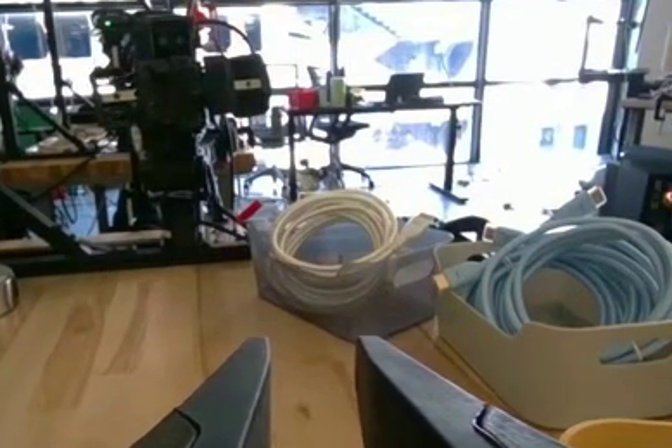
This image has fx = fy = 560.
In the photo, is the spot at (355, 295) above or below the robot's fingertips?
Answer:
above
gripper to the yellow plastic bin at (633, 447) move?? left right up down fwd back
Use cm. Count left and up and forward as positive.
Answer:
[-16.0, -11.4, 12.2]
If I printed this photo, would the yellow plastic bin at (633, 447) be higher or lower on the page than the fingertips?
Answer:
lower
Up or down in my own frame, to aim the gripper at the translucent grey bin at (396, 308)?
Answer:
down
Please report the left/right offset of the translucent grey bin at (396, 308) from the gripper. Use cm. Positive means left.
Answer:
-10.9
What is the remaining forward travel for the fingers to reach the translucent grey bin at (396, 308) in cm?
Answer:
39.8
